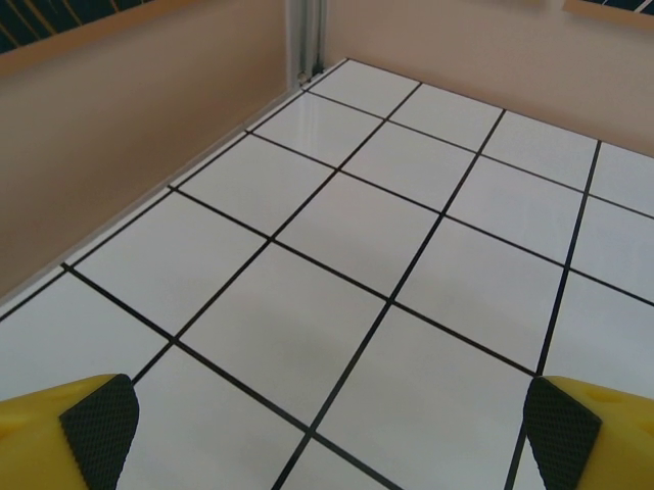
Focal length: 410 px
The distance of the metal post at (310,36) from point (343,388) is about 42.1 cm.
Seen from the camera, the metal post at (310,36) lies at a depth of 48.4 cm.
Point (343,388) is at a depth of 23.4 cm.
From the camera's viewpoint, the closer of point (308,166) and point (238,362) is point (238,362).
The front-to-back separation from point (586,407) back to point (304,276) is 21.2 cm.
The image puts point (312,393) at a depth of 23.1 cm.
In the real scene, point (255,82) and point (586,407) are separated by 44.8 cm, point to point.
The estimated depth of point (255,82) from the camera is 44.8 cm.
